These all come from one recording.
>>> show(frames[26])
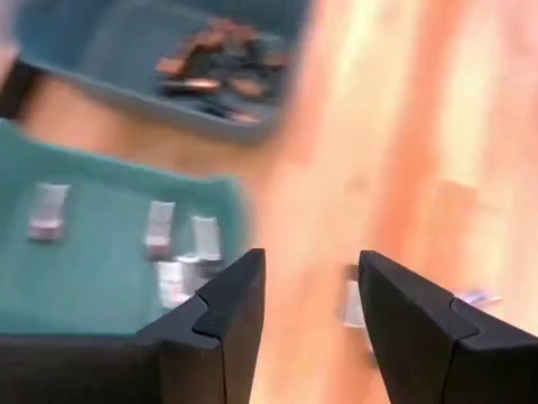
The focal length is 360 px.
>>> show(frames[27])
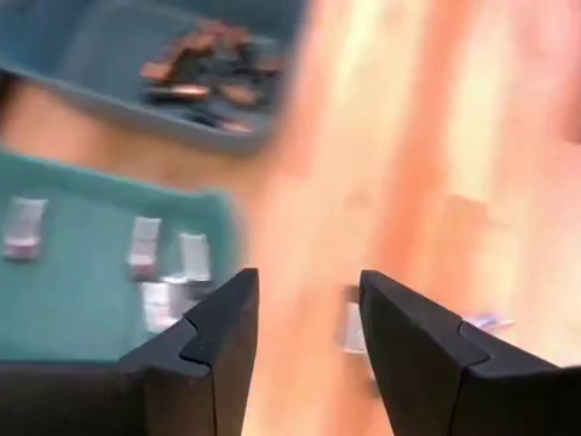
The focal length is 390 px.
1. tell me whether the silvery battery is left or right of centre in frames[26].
left
